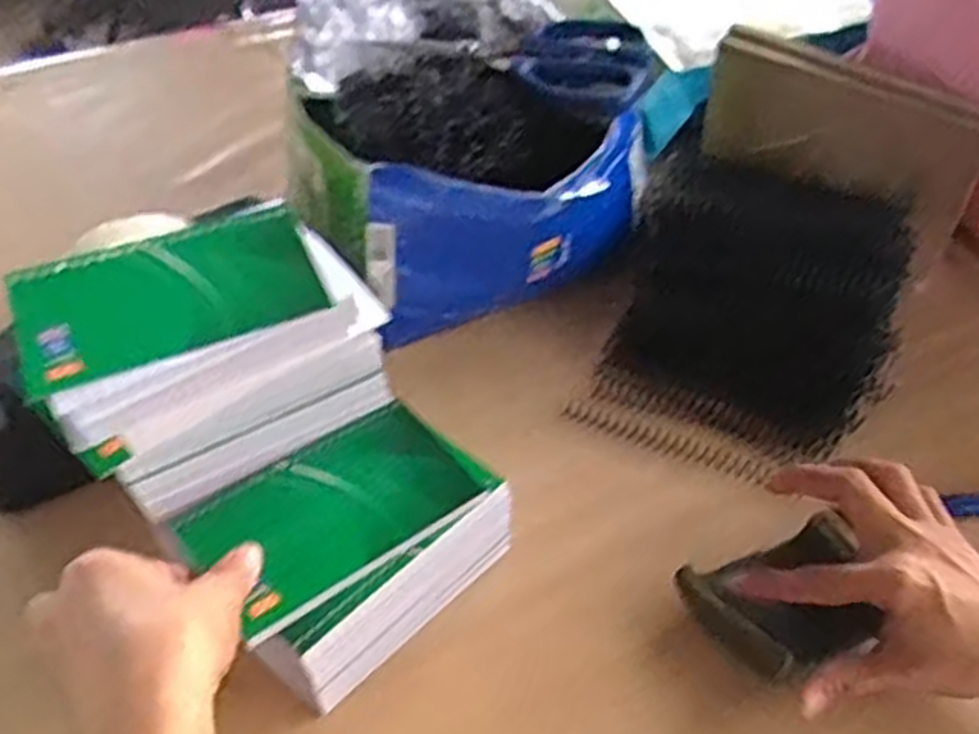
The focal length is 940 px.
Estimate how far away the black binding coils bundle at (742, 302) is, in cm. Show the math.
Edge pixels: (807, 178), (704, 467)
Physical size ≈ 18.9 cm
Size in pixels = √((807 - 704)² + (467 - 178)²) = 307 px
Distance = focal length × physical size / size in pixels = 940 × 18.9 / 307 = 57.9 cm
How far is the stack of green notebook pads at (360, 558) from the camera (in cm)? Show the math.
Edge pixels: (251, 651), (470, 455)
Physical size ≈ 14.9 cm
Size in pixels = √((470 - 251)² + (651 - 455)²) = 294 px
Distance = focal length × physical size / size in pixels = 940 × 14.9 / 294 = 47.6 cm
